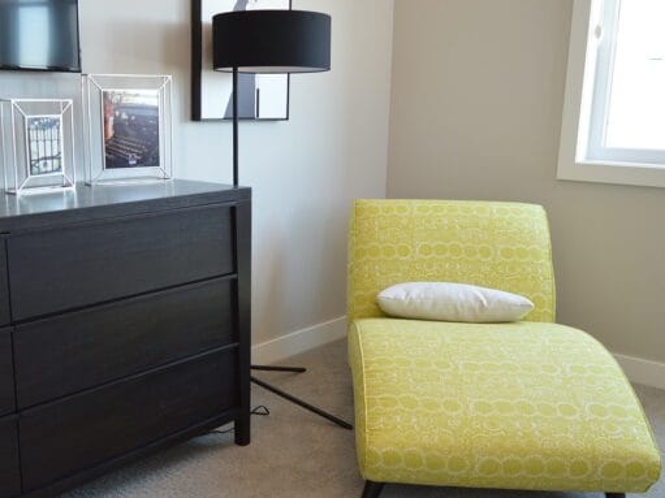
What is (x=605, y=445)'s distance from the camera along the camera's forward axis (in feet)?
6.75

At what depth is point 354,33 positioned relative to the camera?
3522 millimetres

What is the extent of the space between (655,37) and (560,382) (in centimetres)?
168

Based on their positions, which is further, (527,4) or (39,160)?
(527,4)

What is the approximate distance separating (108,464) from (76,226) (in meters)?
0.69

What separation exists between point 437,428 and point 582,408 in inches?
16.4

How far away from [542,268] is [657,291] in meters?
0.59

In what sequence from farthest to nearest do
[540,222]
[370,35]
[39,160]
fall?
[370,35] > [540,222] > [39,160]

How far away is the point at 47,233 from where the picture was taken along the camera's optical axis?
1.82 metres

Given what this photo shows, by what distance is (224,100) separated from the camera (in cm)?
286

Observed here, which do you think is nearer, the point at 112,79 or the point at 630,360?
the point at 112,79

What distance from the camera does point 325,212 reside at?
11.5ft

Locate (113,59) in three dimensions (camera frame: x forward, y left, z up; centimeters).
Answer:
(247, 71, 62)

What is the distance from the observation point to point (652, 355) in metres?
3.24

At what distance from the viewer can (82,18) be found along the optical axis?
2.35m

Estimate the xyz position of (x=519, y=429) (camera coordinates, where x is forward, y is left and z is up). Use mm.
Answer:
(2068, -500, -486)

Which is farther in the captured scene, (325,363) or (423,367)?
(325,363)

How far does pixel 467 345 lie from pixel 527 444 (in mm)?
470

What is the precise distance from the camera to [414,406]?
211 centimetres

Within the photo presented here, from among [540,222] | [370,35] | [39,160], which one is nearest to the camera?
[39,160]

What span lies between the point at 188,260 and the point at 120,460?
61 cm

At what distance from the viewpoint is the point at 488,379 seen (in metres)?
2.24

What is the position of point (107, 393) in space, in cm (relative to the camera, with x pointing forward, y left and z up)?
(204, 62, -40)
